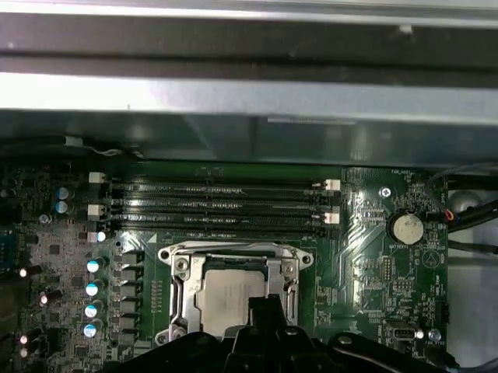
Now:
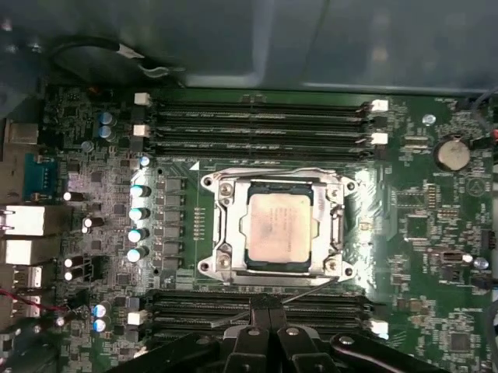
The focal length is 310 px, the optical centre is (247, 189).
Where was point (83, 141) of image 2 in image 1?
[41, 214]
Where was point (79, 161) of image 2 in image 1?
[37, 233]
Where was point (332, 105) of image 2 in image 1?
[288, 178]
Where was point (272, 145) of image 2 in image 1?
[229, 219]
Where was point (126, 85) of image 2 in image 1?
[84, 157]
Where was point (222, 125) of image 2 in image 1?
[178, 199]
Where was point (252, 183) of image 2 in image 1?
[207, 258]
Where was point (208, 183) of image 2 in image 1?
[165, 256]
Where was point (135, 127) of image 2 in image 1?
[89, 206]
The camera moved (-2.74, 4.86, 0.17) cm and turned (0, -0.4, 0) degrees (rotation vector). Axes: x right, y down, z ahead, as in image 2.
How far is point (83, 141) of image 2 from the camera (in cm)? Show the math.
In image 1: (41, 214)
Lens distortion: small
Without the rotation = (41, 214) rotated by (0, 0.4, 0) degrees = (44, 214)
Parallax in y = 214 − 141 = 73 px
Pixels from centre = 214 − 189 = 25 px
Depth = (focal length × move down − pixels from centre × move ahead) ÷ parallax = (310 × 4.86 − 25 × 0.17) ÷ 73 = (1506.6 − 4.25) ÷ 73 = 1502.35 ÷ 73 = 20.6 cm
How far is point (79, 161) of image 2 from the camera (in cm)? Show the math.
In image 1: (37, 233)
Lens distortion: small
Without the rotation = (37, 233) rotated by (0, 0.4, 0) degrees = (40, 233)
Parallax in y = 233 − 161 = 72 px
Pixels from centre = 233 − 189 = 44 px
Depth = (focal length × move down − pixels from centre × move ahead) ÷ parallax = (310 × 4.86 − 44 × 0.17) ÷ 72 = (1506.6 − 7.48) ÷ 72 = 1499.12 ÷ 72 = 20.8 cm
